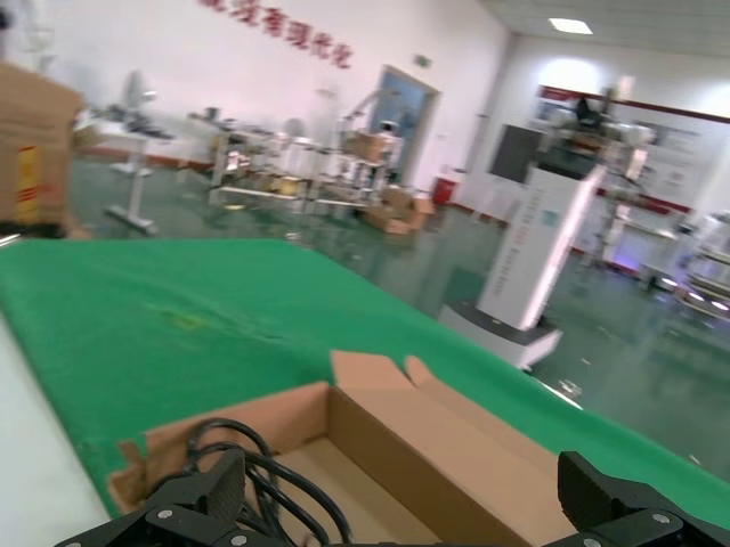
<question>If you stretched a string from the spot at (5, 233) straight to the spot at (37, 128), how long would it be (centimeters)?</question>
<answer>roughly 35 cm</answer>
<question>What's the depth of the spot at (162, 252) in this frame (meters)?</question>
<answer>roughly 0.76 m</answer>
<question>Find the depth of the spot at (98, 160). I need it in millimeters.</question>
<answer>roughly 4558 mm</answer>
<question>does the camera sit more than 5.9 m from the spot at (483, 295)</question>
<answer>no</answer>
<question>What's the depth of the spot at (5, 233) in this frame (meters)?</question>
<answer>roughly 1.41 m</answer>
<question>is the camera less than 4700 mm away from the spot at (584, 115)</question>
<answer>yes</answer>
